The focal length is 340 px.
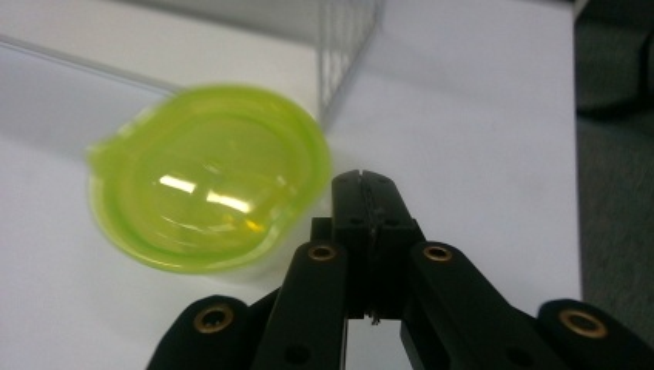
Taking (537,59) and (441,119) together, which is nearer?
(441,119)

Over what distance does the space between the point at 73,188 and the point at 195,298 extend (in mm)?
118

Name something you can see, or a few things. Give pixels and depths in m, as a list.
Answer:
- green-lidded container (205, 181): 0.156 m

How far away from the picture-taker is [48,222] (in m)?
0.206

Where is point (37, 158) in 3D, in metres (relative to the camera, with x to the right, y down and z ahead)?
(-0.202, -0.019, 0.233)

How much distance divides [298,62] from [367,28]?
81 mm

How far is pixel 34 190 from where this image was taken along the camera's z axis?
21.9cm

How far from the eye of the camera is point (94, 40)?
28.9cm

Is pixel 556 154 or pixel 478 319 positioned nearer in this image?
pixel 478 319

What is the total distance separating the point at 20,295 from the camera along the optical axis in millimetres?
182

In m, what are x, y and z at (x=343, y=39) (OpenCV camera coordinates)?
(0.014, -0.124, 0.285)

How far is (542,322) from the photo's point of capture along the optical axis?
5.6 cm

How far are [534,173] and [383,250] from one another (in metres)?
0.196

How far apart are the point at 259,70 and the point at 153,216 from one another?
0.160m

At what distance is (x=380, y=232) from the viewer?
78 millimetres

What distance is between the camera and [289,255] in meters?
0.194

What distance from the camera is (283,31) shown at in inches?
11.48

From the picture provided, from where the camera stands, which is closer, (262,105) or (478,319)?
(478,319)
